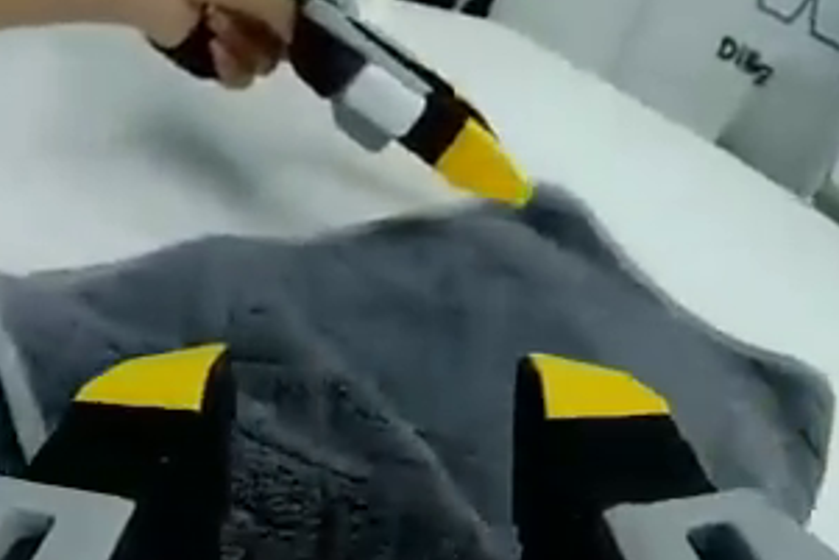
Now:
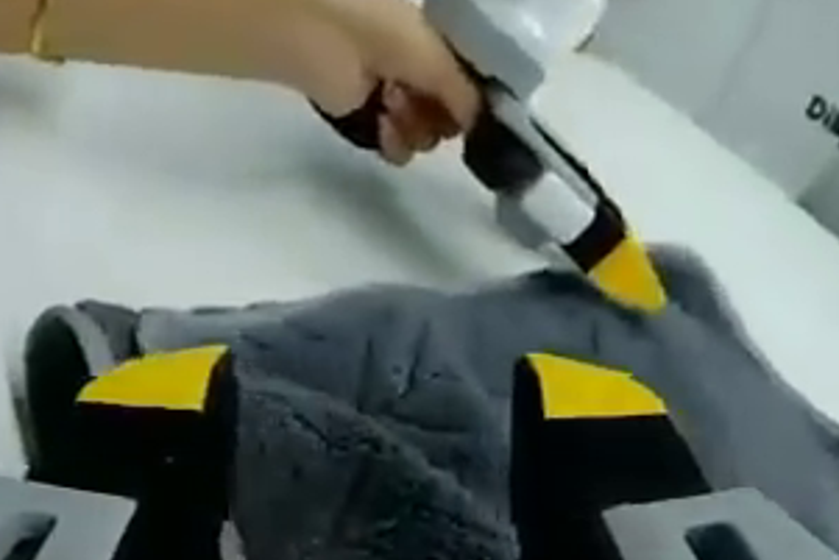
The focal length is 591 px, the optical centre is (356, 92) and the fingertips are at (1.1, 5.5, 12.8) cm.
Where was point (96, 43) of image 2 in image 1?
out of view
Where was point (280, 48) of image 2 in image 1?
out of view
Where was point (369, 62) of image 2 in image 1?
out of view
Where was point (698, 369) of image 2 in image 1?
[576, 300]
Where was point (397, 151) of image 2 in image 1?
[234, 75]
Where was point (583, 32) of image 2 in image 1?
out of view
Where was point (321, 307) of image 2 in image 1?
[157, 263]
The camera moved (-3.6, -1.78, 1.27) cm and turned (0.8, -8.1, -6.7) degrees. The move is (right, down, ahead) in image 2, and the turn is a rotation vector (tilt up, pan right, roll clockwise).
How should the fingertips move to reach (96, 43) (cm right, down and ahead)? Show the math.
In image 1: out of view, so can't triangulate
Depth by eye ≈ 22.3 cm
Right of the camera ≈ -10.6 cm
Down from the camera ≈ -2.0 cm
From the fingertips = (right, down, depth) - fingertips = (-10.6, -2.0, 22.3) - (1.1, 5.5, 12.8) = (-11.7, -7.5, 9.5) cm
Would the fingertips close on that exact spot? no
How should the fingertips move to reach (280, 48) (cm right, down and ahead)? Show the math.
In image 1: out of view, so can't triangulate
Depth by eye ≈ 24.0 cm
Right of the camera = (x - centre x) * depth / focal length = (280 - 356) * 24.0 / 591 = -3.1 cm
Down from the camera = (y - centre y) * depth / focal length = (48 - 92) * 24.0 / 591 = -1.8 cm
From the fingertips = (right, down, depth) - fingertips = (-3.1, -1.8, 24.0) - (1.1, 5.5, 12.8) = (-4.2, -7.3, 11.2) cm
Would the fingertips close on that exact spot? no
